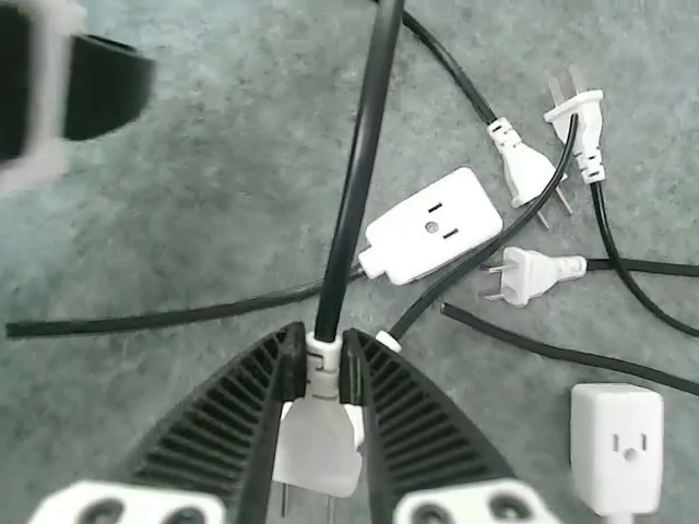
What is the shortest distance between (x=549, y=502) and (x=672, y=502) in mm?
58

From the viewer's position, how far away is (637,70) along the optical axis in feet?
0.811

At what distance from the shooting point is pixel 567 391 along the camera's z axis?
0.218 m

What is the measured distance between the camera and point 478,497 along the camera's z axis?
0.075 meters

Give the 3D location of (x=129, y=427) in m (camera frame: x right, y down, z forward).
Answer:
(-0.091, 0.065, 0.195)

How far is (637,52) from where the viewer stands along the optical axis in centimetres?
24.9

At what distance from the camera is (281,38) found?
0.746 ft

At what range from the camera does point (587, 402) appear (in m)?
0.202

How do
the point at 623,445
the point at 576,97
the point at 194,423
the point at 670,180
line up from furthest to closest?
the point at 670,180 → the point at 576,97 → the point at 623,445 → the point at 194,423

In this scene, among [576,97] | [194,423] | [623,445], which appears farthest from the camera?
[576,97]

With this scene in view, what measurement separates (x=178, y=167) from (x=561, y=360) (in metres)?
0.188

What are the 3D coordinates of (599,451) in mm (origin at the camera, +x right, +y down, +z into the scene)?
(95, 75, 196)

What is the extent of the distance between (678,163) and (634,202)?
0.109ft

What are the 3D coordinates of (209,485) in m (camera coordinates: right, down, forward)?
(-0.024, 0.036, 0.079)

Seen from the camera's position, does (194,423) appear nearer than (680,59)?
Yes

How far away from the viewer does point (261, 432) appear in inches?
3.62

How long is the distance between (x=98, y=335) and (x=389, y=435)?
0.153 metres

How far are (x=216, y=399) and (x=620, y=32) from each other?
263mm

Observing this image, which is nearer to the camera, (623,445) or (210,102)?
(623,445)

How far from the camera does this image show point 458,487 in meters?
0.079

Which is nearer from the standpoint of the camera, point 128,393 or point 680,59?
point 128,393

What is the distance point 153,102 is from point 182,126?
0.017 meters

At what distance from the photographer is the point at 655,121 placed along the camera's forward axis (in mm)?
244
